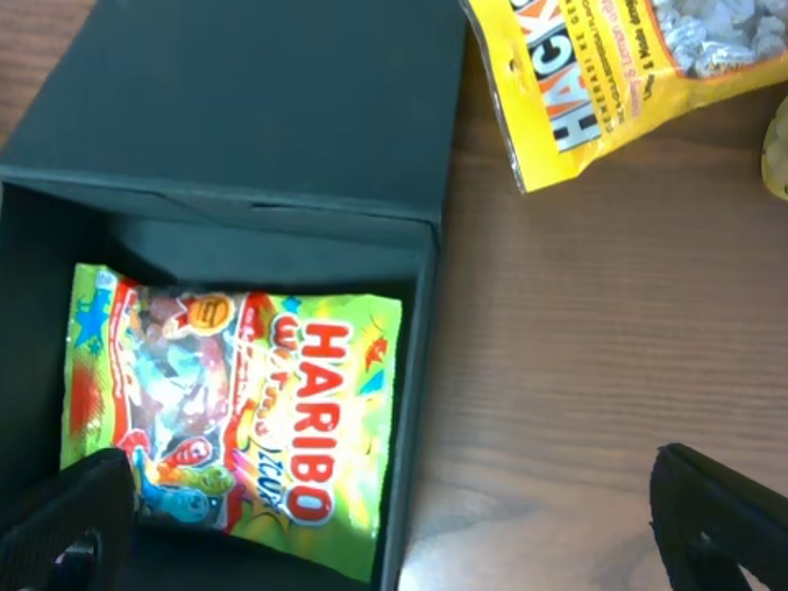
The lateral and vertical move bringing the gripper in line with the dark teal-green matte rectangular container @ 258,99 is 5.9 centimeters to the left and 5.1 centimeters up.
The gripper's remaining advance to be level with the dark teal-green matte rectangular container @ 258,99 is 18.8 centimeters.
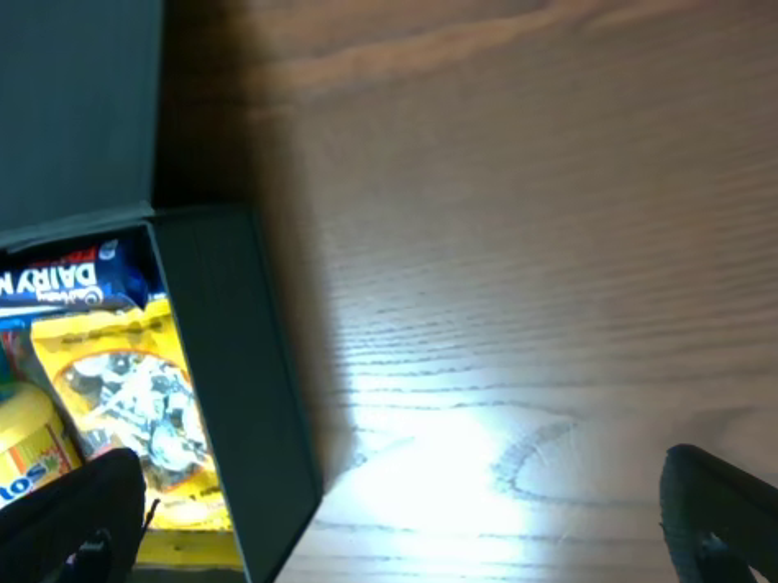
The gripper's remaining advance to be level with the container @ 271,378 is 16.3 centimeters.
